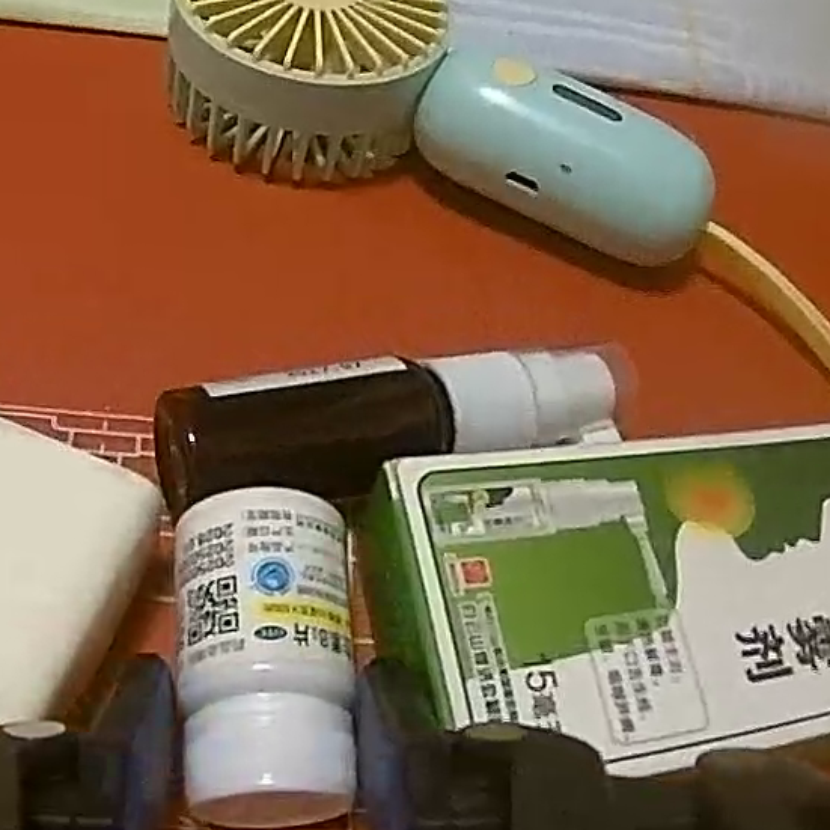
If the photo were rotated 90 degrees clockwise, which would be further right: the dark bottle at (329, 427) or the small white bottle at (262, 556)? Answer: the dark bottle
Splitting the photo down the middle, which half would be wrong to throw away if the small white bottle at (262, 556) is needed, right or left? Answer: left
